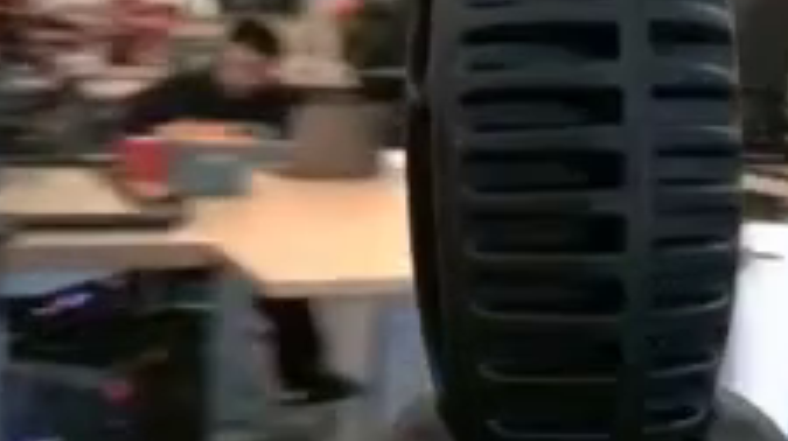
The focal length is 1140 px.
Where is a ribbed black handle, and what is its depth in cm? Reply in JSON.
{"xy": [576, 145], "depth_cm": 8.8}
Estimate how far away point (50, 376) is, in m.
2.311
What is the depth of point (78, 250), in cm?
187.5
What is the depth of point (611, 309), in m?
0.089
